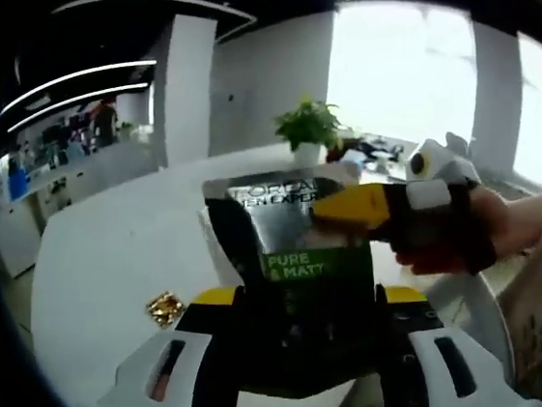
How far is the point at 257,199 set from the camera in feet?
0.44

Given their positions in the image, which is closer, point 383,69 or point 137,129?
point 383,69

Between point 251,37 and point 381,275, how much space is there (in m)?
3.30

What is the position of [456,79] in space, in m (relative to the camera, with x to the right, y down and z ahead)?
(1.715, -1.209, 1.063)

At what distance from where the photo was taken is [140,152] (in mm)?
1033

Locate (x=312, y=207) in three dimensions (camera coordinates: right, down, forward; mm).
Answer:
(26, 2, 127)

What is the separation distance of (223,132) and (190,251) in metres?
3.11

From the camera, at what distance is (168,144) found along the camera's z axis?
2.40 metres

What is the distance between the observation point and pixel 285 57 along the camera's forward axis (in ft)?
7.18

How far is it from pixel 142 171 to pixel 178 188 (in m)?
0.50

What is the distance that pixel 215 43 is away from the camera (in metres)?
2.67

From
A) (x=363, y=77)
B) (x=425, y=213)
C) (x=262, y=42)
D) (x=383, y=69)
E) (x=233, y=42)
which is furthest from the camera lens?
(x=233, y=42)

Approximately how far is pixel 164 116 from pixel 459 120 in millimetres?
3326

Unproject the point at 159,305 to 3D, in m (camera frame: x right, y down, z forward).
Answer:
(-0.201, 0.176, 0.288)

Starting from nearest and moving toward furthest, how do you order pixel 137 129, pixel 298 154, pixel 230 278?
pixel 230 278
pixel 298 154
pixel 137 129

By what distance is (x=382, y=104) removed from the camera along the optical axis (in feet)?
5.68

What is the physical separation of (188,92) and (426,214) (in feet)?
9.53

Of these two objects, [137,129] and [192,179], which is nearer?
[192,179]

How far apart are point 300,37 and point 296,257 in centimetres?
284.0

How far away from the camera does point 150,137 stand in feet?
12.18

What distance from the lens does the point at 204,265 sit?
395mm

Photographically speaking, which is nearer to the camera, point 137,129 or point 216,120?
point 216,120

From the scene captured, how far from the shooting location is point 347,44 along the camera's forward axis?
1.68 m
